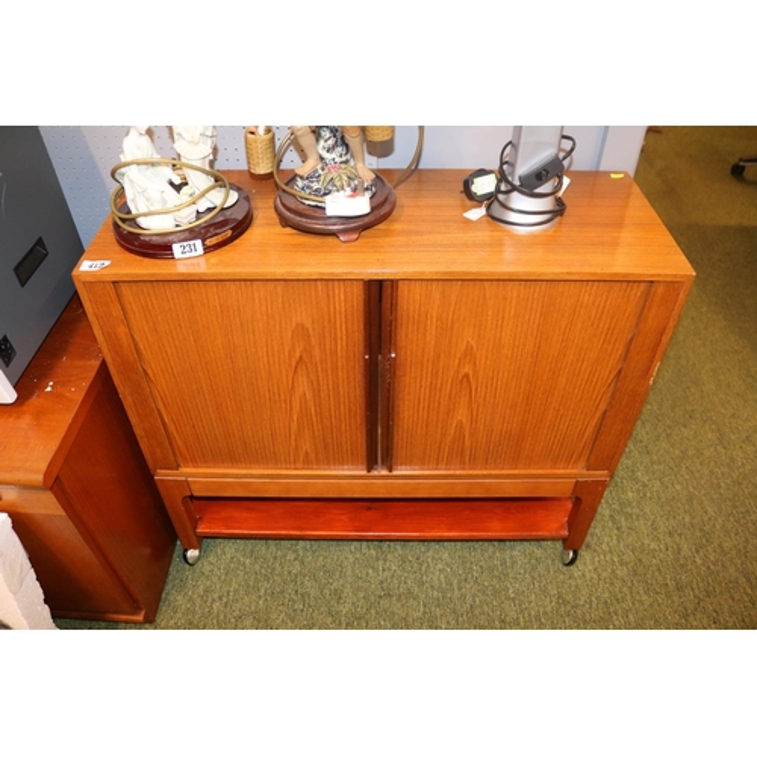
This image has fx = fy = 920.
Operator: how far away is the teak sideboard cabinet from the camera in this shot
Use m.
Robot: 1.52 m
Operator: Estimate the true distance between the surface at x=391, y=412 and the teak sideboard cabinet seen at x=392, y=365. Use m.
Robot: 0.11 m
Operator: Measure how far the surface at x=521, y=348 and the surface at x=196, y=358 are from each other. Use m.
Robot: 0.53 m
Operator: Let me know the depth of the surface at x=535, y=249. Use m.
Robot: 1.42 m
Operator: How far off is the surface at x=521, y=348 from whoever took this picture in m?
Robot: 1.49 m
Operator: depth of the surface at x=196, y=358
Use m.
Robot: 1.50 m
